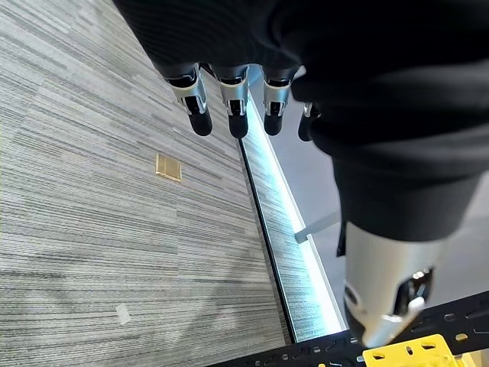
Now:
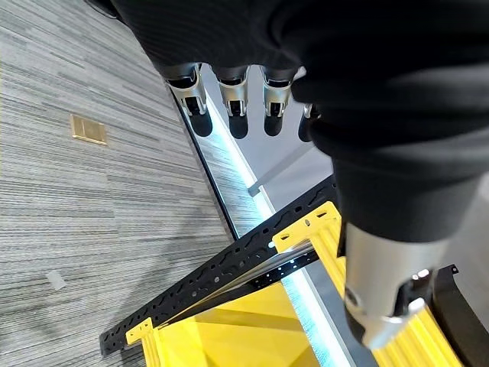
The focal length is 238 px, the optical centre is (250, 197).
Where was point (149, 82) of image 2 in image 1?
[220, 124]
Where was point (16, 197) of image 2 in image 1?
[105, 228]
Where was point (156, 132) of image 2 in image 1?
[220, 171]
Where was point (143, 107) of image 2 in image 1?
[212, 147]
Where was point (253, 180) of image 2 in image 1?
[301, 225]
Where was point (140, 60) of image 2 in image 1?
[214, 103]
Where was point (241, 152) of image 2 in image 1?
[291, 194]
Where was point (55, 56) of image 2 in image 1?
[151, 99]
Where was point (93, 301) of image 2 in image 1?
[149, 341]
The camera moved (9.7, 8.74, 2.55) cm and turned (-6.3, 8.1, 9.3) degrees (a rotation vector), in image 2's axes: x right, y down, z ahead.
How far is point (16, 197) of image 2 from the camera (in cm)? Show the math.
Match in image 1: (105, 228)
Lens distortion: small
Corrected for the turn = (105, 228) rotated by (6.3, -8.1, -9.3) degrees = (63, 231)
Shift in x = 63 - 16 = 47 px
Pixels from centre = 63 - 250 = -187 px
Depth = (focal length · move right - pixels from centre · move ahead) / shift = (238 · 9.7 - (-187) · 2.55) / 47 = (2308.6 - (-476.85)) / 47 = 2785.45 / 47 = 59.3 cm
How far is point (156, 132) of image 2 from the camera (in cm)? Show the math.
Match in image 1: (220, 171)
Lens distortion: small
Corrected for the turn = (220, 171) rotated by (6.3, -8.1, -9.3) degrees = (178, 151)
Shift in x = 178 - 156 = 22 px
Pixels from centre = 178 - 250 = -72 px
Depth = (focal length · move right - pixels from centre · move ahead) / shift = (238 · 9.7 - (-72) · 2.55) / 22 = (2308.6 - (-183.6)) / 22 = 2492.2 / 22 = 113.3 cm
